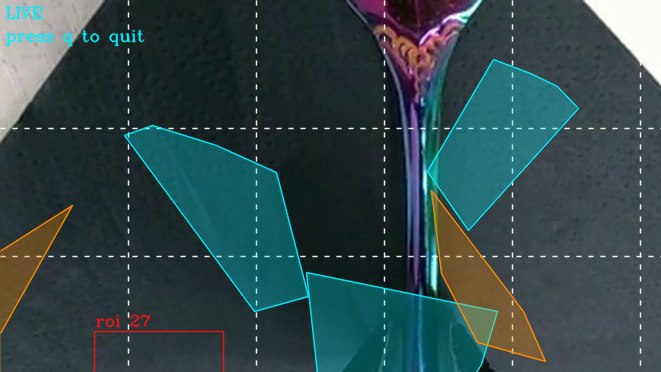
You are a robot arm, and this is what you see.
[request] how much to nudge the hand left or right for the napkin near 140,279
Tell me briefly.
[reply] For the napkin near 140,279: 0.049 m to the left.
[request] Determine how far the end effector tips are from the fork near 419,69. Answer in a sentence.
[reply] I'd put it at 0.057 m.
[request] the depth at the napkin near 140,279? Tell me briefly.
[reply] Estimated at 0.133 m.
